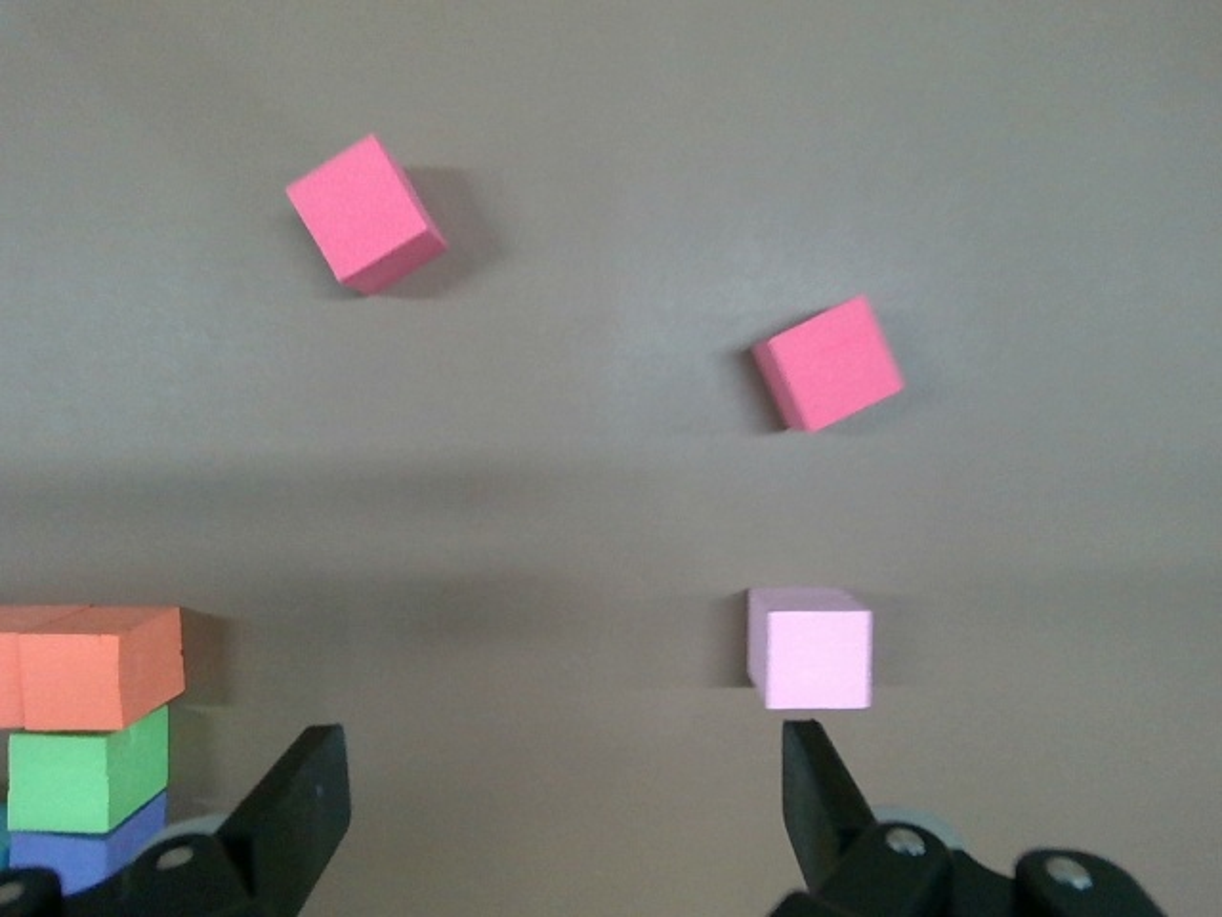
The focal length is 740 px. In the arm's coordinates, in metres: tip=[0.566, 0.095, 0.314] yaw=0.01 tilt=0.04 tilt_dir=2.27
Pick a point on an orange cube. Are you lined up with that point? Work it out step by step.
Orange cube: pixel (100, 667)
Spot straight below the gripper: (605, 509)
Error right in the picture ≈ -0.299 m
Error up in the picture ≈ -0.081 m
Picture right, in the arm's axes = (cos(yaw), sin(yaw)) = (cos(0.01), sin(0.01)) = (1.000, 0.010)
Picture up, in the arm's axes = (-sin(yaw), cos(yaw)) = (-0.010, 1.000)
Move = error right * picture right + error up * picture up = -0.299 * (1.000, 0.010) + (-0.081) * (-0.010, 1.000) = (-0.298, -0.084) m
New position = tip + move = (0.566, 0.095) + (-0.298, -0.084) = (0.268, 0.011) m
Distance to move = sqrt((-0.298)^2 + (-0.084)^2) = 0.310 m
Lined up (within 0.02 m)? 0.310 >= 0.02, so no
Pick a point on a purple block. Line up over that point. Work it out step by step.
Purple block: pixel (808, 635)
Spot straight below the gripper: (605, 509)
Error right in the picture ≈ 0.118 m
Error up in the picture ≈ -0.066 m
Picture right, in the arm's axes = (cos(yaw), sin(yaw)) = (cos(0.01), sin(0.01)) = (1.000, 0.010)
Picture up, in the arm's axes = (-sin(yaw), cos(yaw)) = (-0.010, 1.000)
Move = error right * picture right + error up * picture up = 0.118 * (1.000, 0.010) + (-0.066) * (-0.010, 1.000) = (0.119, -0.065) m
New position = tip + move = (0.566, 0.095) + (0.119, -0.065) = (0.685, 0.030) m
Distance to move = sqrt(0.119^2 + (-0.065)^2) = 0.136 m
Already lined up (within 0.02 m)? 0.136 >= 0.02, so no
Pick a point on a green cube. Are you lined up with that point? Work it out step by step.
Green cube: pixel (73, 782)
Spot straight below the gripper: (605, 509)
Error right in the picture ≈ -0.321 m
Error up in the picture ≈ -0.152 m
Picture right, in the arm's axes = (cos(yaw), sin(yaw)) = (cos(0.01), sin(0.01)) = (1.000, 0.010)
Picture up, in the arm's axes = (-sin(yaw), cos(yaw)) = (-0.010, 1.000)
Move = error right * picture right + error up * picture up = -0.321 * (1.000, 0.010) + (-0.152) * (-0.010, 1.000) = (-0.319, -0.155) m
New position = tip + move = (0.566, 0.095) + (-0.319, -0.155) = (0.247, -0.060) m
Distance to move = sqrt((-0.319)^2 + (-0.155)^2) = 0.355 m
Lined up (within 0.02 m)? 0.355 >= 0.02, so no
